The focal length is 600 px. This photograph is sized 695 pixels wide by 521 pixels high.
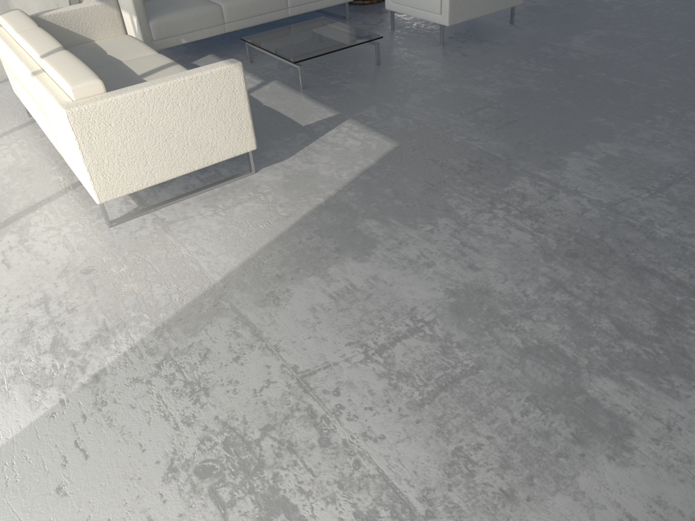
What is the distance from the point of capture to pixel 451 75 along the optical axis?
4030mm

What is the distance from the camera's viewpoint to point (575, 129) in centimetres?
325

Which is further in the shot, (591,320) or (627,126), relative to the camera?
(627,126)

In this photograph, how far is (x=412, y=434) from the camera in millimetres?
1748

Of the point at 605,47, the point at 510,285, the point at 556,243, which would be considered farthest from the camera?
the point at 605,47

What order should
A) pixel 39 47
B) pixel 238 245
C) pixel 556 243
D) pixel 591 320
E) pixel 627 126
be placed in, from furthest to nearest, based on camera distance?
1. pixel 627 126
2. pixel 39 47
3. pixel 238 245
4. pixel 556 243
5. pixel 591 320

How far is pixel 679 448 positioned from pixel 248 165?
7.67 ft

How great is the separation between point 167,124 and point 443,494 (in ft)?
6.35

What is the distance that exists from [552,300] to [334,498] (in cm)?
108

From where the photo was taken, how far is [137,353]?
2.10 metres

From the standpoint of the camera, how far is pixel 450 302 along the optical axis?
2201 mm

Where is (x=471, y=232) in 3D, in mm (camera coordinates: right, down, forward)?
(525, -119, 2549)

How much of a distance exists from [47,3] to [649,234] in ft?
14.9

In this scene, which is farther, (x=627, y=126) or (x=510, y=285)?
(x=627, y=126)

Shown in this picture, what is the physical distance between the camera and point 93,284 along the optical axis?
2441 mm

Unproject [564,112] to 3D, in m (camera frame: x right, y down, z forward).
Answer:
(1.24, -0.84, 3.43)

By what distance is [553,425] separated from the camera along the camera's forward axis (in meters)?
1.74

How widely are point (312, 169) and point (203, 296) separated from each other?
3.47 feet

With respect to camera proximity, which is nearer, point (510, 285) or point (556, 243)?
point (510, 285)

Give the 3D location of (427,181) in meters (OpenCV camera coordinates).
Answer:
(0.39, -0.38, 2.92)

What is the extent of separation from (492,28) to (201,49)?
2355mm

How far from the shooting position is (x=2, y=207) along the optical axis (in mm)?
3009

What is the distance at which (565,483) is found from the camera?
1591 millimetres
